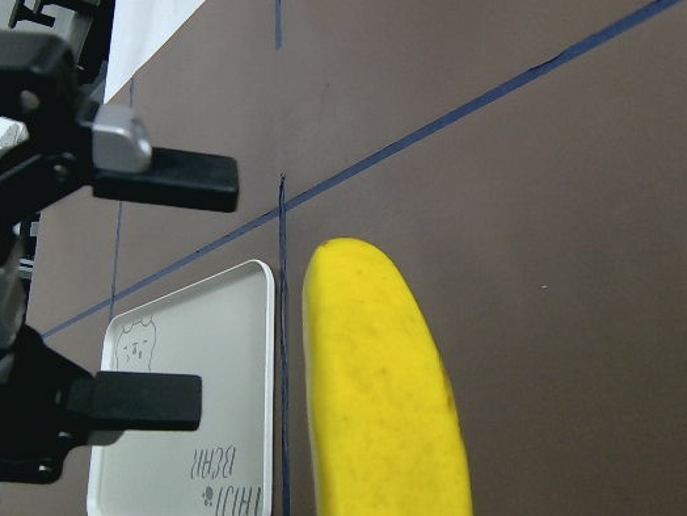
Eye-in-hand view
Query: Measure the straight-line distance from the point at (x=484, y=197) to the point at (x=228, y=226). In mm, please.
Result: ~345 mm
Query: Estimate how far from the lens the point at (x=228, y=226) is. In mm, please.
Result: ~696 mm
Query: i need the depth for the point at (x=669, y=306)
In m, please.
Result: ~0.339 m
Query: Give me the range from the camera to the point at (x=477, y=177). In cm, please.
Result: ~45.1 cm
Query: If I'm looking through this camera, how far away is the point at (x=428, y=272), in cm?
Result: ~46.8 cm
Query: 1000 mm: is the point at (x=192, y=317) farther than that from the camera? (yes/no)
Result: No
